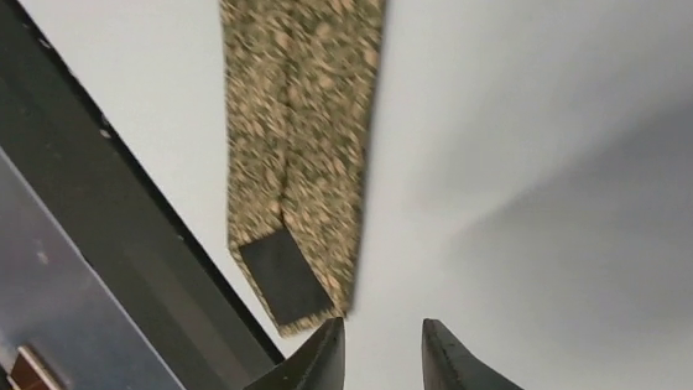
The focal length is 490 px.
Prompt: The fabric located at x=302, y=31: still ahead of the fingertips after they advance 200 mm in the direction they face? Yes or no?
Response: No

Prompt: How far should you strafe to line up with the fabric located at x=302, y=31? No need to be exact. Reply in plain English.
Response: For the fingers to line up with the fabric located at x=302, y=31, the hand should shift 29 mm left.

